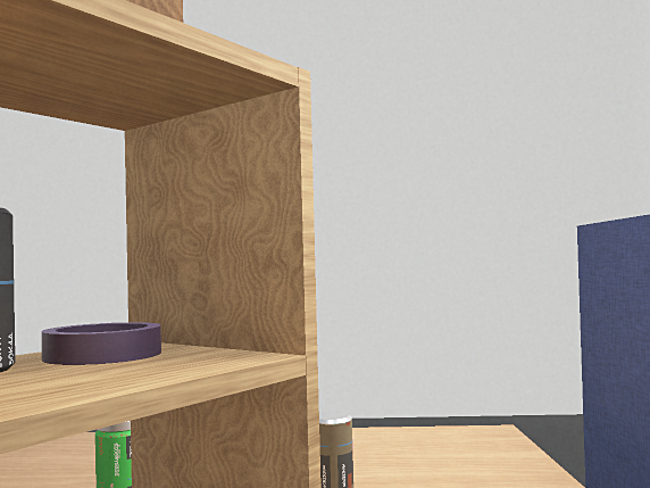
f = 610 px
how far away is the spot at (358,432) from the camera in this shot From the viewpoint of this photo, the spot at (358,432) is 45.8 inches away.
Judging by depth only, is the jar located at (114,472) nearer to the viewer than the spot at (592,444)? Reply YES or NO. YES.
Of the can located at (336,469) and the spot at (191,485), which lies nearer to the camera? From the camera's viewpoint, the closer of the can located at (336,469) and the spot at (191,485) is the spot at (191,485).
Camera distance of the spot at (44,411)? Seen from the camera, the spot at (44,411) lies at a depth of 12.4 inches.
Find the distance between the spot at (123,14) and the camera. Measured from the camera, the spot at (123,14) is 14.3 inches away.
Guess how far the spot at (69,423) is from the lens. The camera depth at the spot at (69,423) is 12.7 inches.
What depth would a depth sensor at the camera report for the spot at (366,456)? The estimated depth of the spot at (366,456) from the camera is 40.0 inches.
